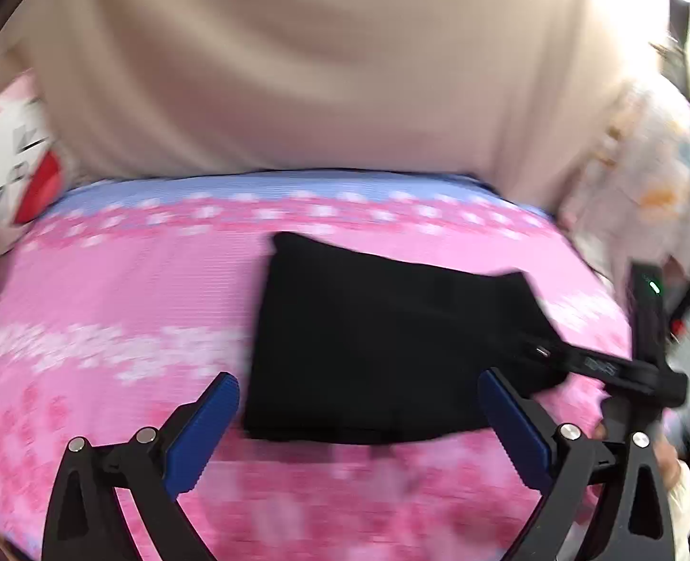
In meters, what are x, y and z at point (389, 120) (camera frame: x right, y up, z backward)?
(0.075, 0.280, -0.456)

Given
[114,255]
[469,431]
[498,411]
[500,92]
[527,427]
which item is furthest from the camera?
[500,92]

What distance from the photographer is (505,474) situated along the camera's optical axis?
19.0 cm

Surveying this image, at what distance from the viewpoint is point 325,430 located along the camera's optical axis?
20.2 cm

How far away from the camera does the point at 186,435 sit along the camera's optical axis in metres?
0.068

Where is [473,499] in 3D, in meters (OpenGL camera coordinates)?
(0.104, -0.178, -0.174)

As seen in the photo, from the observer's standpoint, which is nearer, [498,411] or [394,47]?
[498,411]

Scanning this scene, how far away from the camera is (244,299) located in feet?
1.038

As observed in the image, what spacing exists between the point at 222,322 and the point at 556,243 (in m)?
0.682

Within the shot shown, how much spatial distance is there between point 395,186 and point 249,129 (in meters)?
0.313

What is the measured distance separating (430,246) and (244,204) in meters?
0.318

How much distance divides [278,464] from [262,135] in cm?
48.3

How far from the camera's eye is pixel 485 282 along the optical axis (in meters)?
0.347

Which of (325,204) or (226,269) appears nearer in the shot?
(226,269)

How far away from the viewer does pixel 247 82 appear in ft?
1.194

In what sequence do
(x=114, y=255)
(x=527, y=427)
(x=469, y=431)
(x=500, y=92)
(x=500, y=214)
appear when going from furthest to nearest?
1. (x=500, y=214)
2. (x=500, y=92)
3. (x=114, y=255)
4. (x=469, y=431)
5. (x=527, y=427)

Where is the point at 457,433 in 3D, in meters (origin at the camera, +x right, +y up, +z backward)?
(0.099, -0.135, -0.222)

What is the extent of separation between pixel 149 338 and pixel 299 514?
22.2cm

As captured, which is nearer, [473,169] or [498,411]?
[498,411]

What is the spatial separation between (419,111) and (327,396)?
1.560ft

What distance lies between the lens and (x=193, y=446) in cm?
7.0

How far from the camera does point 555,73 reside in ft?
1.227

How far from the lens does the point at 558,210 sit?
25.25 inches
